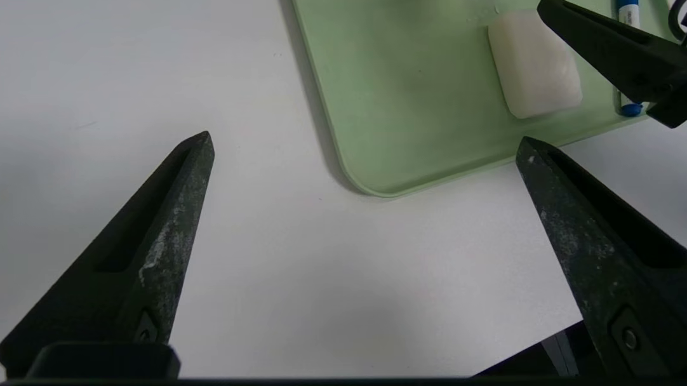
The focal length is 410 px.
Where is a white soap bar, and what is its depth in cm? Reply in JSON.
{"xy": [534, 59], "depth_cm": 31.7}
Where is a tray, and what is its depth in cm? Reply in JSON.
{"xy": [424, 126], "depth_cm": 31.1}
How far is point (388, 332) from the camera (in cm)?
28.0
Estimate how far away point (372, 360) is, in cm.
27.4
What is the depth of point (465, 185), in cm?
31.6
